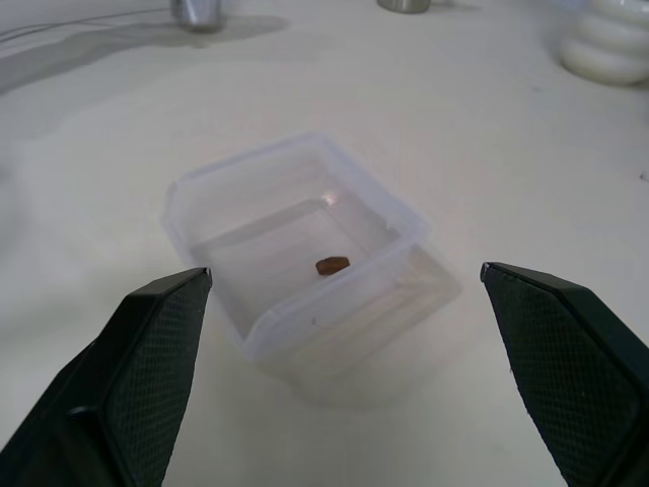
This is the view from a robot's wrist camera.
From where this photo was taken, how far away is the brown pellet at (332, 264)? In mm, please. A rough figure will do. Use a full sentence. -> Seen from the camera, the brown pellet at (332, 264) lies at a depth of 226mm.
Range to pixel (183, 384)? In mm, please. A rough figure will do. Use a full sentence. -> The distance from the camera to pixel (183, 384) is 81mm.
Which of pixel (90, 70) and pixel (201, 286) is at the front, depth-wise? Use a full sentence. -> In the comparison between pixel (90, 70) and pixel (201, 286), the closer to the camera is pixel (201, 286).
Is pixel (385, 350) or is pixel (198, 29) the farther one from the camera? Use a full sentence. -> Of pixel (385, 350) and pixel (198, 29), the one sitting further away is pixel (198, 29).
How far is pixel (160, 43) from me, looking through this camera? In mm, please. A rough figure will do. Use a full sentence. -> Pixel (160, 43) appears at a camera distance of 425mm.
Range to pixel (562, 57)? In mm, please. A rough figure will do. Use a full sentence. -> The distance between the camera and pixel (562, 57) comes out to 458mm.
